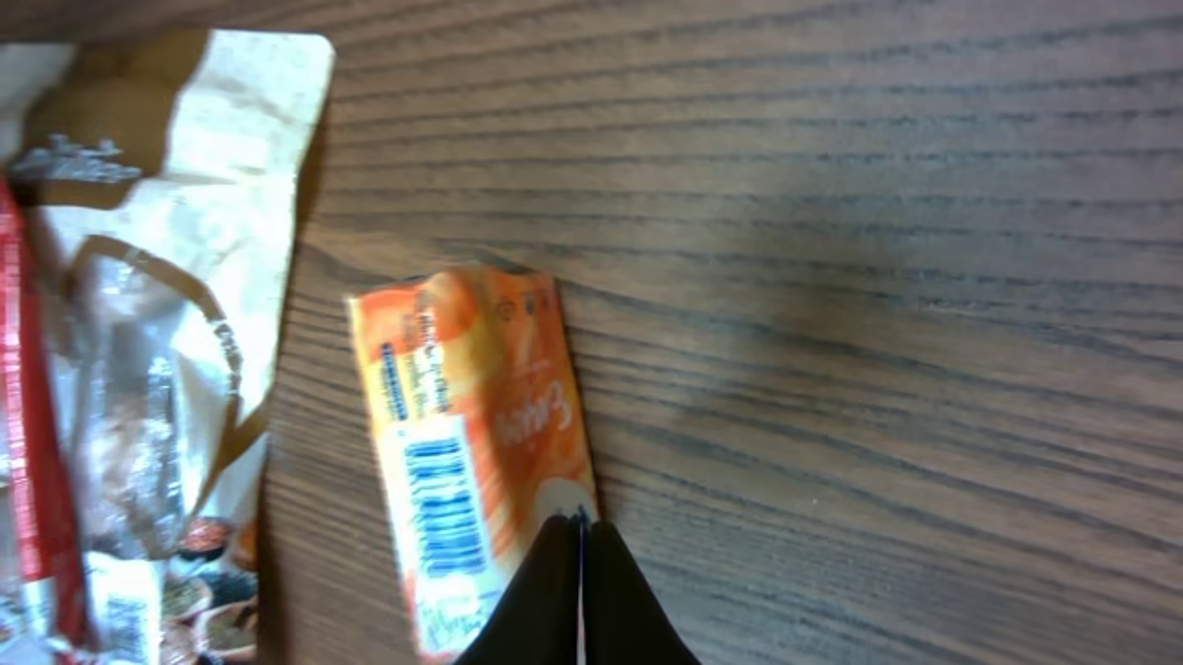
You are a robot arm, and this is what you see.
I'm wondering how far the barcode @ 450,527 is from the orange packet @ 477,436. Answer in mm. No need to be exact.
About 18 mm apart.

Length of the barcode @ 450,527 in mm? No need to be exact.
That's around 26 mm.

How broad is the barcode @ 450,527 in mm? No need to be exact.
My estimate is 13 mm.

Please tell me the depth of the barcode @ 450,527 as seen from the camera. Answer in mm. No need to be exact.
About 114 mm from the camera.

